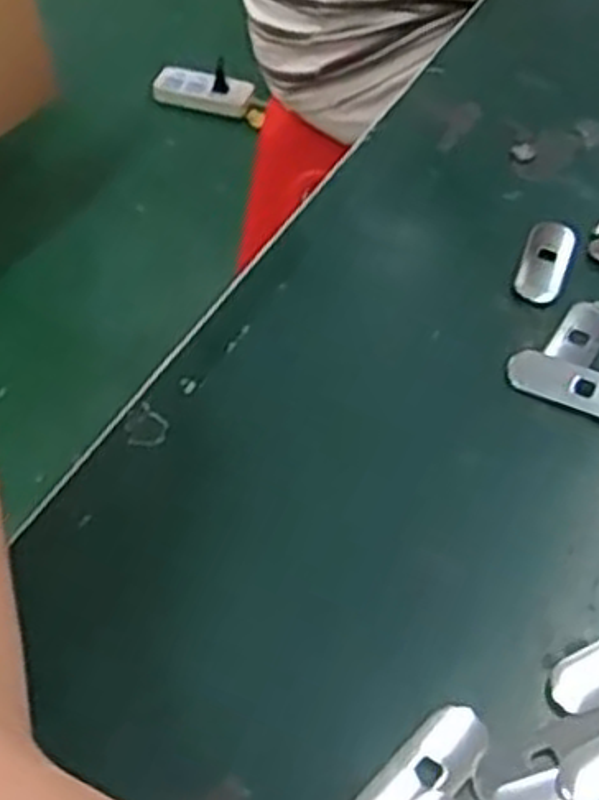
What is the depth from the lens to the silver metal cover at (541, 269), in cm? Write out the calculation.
Edge pixels: (559, 223), (531, 304)
Real span across the view: about 3.7 cm
Apparent span = sqrt((559 - 531)^2 + (304 - 223)^2) = 86 px
Focal length: about 1030 px
Distance = focal length * real span / apparent span = 1030 * 3.7 / 86 = 44.3 cm
